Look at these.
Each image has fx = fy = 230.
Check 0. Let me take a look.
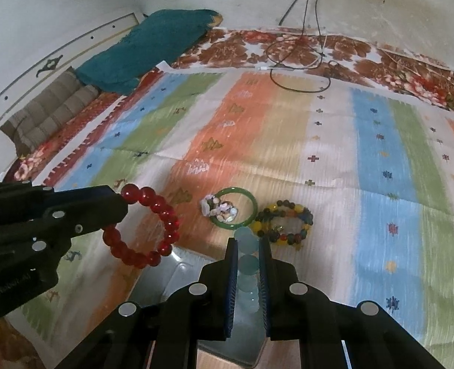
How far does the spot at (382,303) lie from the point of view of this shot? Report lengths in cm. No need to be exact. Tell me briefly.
Roughly 20 cm from the viewpoint.
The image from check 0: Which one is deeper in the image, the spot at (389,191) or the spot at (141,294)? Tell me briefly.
The spot at (389,191) is further away.
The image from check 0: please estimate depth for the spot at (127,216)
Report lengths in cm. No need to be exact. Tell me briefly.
35 cm from the camera.
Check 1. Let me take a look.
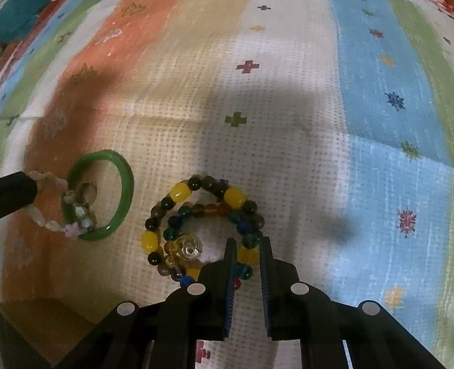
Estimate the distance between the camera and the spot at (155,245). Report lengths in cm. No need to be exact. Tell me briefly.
15 cm.
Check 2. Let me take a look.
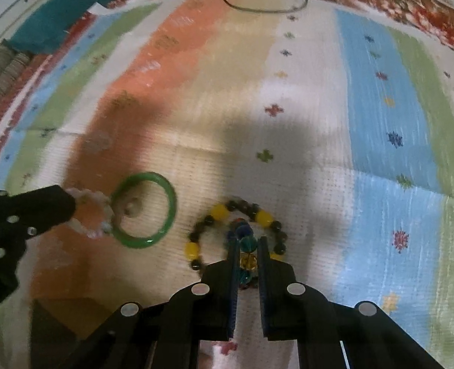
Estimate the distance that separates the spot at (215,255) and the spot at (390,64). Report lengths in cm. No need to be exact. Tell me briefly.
roughly 37 cm
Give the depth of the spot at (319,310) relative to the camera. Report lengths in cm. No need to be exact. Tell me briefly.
Maybe 6 cm.
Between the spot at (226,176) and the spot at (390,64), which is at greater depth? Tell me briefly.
I'd go with the spot at (390,64).
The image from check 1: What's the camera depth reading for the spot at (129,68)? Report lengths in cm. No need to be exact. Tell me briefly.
Roughly 20 cm.
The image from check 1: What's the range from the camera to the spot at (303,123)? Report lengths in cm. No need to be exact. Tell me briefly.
It's 16 cm away.
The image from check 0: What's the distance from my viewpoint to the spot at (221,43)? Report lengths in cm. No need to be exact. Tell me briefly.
82 cm, roughly.
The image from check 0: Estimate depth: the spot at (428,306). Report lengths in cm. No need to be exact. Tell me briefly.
18 cm or so.
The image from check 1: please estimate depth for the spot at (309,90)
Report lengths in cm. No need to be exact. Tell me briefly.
Around 17 cm.
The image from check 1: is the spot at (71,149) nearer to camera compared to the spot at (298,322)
no
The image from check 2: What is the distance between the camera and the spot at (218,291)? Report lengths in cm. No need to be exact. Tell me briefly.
Maybe 8 cm.
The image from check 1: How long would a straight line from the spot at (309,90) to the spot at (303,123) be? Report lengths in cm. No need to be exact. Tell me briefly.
approx 4 cm
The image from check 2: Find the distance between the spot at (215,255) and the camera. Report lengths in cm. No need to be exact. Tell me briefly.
The camera is 18 cm from the spot at (215,255).
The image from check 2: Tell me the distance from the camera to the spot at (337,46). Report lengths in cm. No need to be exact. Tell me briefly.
The spot at (337,46) sits about 27 cm away.
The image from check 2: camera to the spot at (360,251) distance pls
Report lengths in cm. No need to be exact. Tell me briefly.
I'd estimate 16 cm.
